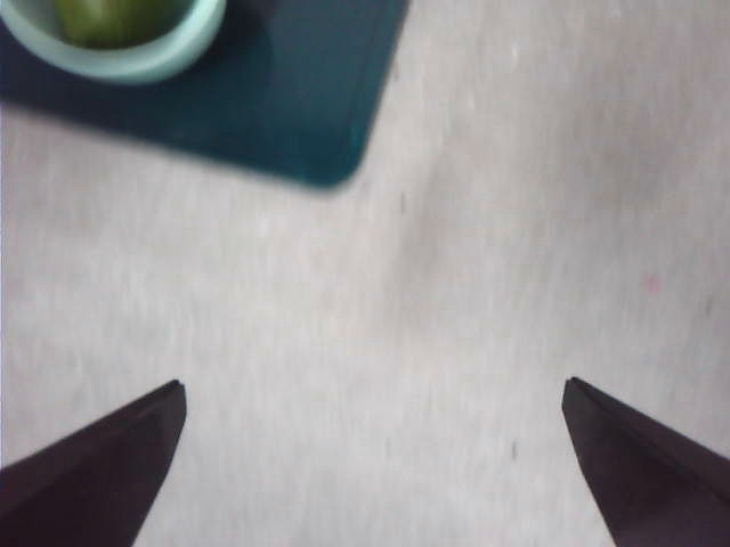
To bring the tool in line with the tray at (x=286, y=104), nudge it left.
Lining the jaws up with the avocado requires a translation of 14 cm to the left and 10 cm up.
Centering the claw on the bowl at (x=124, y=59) means moving it 13 cm to the left and 8 cm up.
The approach depth from the fingertips to the bowl is about 18 cm.
In image space, the end effector points at the tray after moving up.
